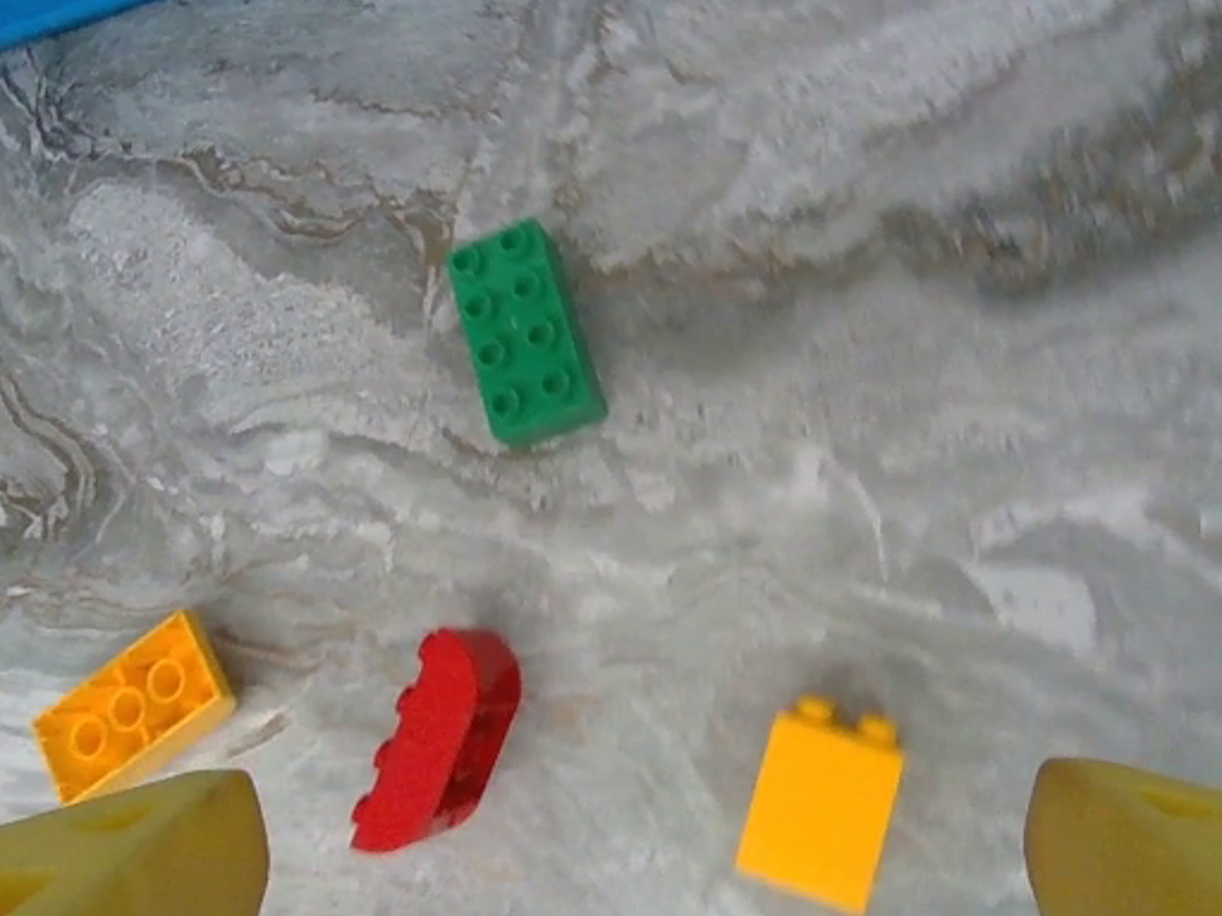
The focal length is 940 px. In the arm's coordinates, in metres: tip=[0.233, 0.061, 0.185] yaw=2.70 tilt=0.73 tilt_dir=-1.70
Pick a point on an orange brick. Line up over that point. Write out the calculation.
Orange brick: at (821, 809)
Spot straight below the gripper: (802, 739)
Error right in the image ≈ 0.003 m
Error up in the image ≈ -0.016 m
Image right, in the arm's axes = (cos(yaw), sin(yaw)) = (cos(2.70), sin(2.70)) = (-0.904, 0.427)
Image up, in the arm's axes = (-sin(yaw), cos(yaw)) = (-0.427, -0.904)
Move = error right × image right + error up × image up = 0.003 × (-0.904, 0.427) + (-0.016) × (-0.427, -0.904) = (0.004, 0.016) m
Target = tip + move = (0.233, 0.061) + (0.004, 0.016) = (0.237, 0.077) m
Distance to move = √(0.004² + 0.016²) = 0.016 m
Already lined up (within 0.02 m)? 0.016 < 0.02, so yes
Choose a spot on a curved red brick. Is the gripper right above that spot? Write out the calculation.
Curved red brick: at (438, 737)
Spot straight below the gripper: (802, 739)
Error right in the image ≈ -0.096 m
Error up in the image ≈ 0.001 m
Image right, in the arm's axes = (cos(yaw), sin(yaw)) = (cos(2.70), sin(2.70)) = (-0.904, 0.427)
Image up, in the arm's axes = (-sin(yaw), cos(yaw)) = (-0.427, -0.904)
Move = error right × image right + error up × image up = -0.096 × (-0.904, 0.427) + 0.001 × (-0.427, -0.904) = (0.086, -0.042) m
Target = tip + move = (0.233, 0.061) + (0.086, -0.042) = (0.319, 0.019) m
Distance to move = √(0.086² + (-0.042)²) = 0.096 m
Lined up (within 0.02 m)? 0.096 ≥ 0.02, so no
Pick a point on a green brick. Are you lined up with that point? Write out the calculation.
Green brick: at (524, 331)
Spot straight below the gripper: (802, 739)
Error right in the image ≈ -0.075 m
Error up in the image ≈ 0.116 m
Image right, in the arm's axes = (cos(yaw), sin(yaw)) = (cos(2.70), sin(2.70)) = (-0.904, 0.427)
Image up, in the arm's axes = (-sin(yaw), cos(yaw)) = (-0.427, -0.904)
Move = error right × image right + error up × image up = -0.075 × (-0.904, 0.427) + 0.116 × (-0.427, -0.904) = (0.018, -0.137) m
Target = tip + move = (0.233, 0.061) + (0.018, -0.137) = (0.251, -0.076) m
Distance to move = √(0.018² + (-0.137)²) = 0.138 m
Lined up (within 0.02 m)? 0.138 ≥ 0.02, so no
